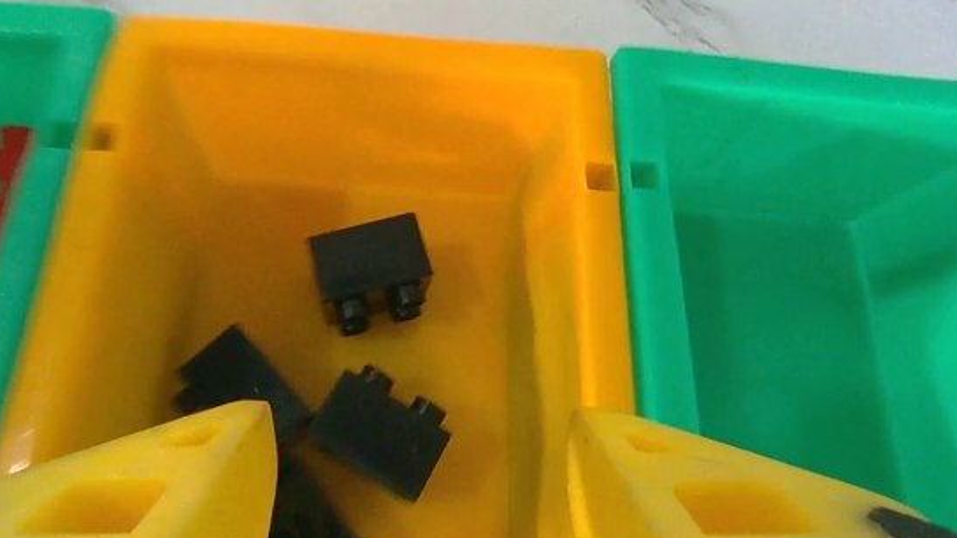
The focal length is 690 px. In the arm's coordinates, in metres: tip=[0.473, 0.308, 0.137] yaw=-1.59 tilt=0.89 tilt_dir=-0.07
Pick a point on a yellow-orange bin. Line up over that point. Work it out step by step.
Yellow-orange bin: pixel (241, 141)
Spot straight below the gripper: (403, 474)
Error right in the image ≈ -0.048 m
Error up in the image ≈ 0.088 m
Image right, in the arm's axes = (cos(yaw), sin(yaw)) = (cos(-1.59), sin(-1.59)) = (-0.019, -1.000)
Image up, in the arm's axes = (-sin(yaw), cos(yaw)) = (1.000, -0.019)
Move = error right * image right + error up * image up = -0.048 * (-0.019, -1.000) + 0.088 * (1.000, -0.019) = (0.089, 0.046) m
New position = tip + move = (0.473, 0.308) + (0.089, 0.046) = (0.562, 0.354) m
Length of the move = sqrt(0.089^2 + 0.046^2) = 0.100 m
Lined up before moving (within 0.02 m)? 0.100 >= 0.02, so no
